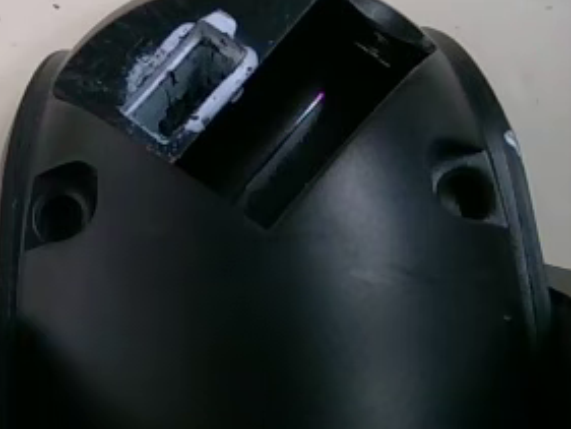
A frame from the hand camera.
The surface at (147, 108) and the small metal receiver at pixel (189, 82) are 0.2 inches apart.
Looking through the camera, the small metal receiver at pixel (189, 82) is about 3.5 inches away.
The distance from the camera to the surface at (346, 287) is 3.1 inches.
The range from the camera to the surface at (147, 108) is 3.4 inches.
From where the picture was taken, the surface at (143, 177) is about 3.2 inches away.
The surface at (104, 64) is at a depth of 3.5 inches.
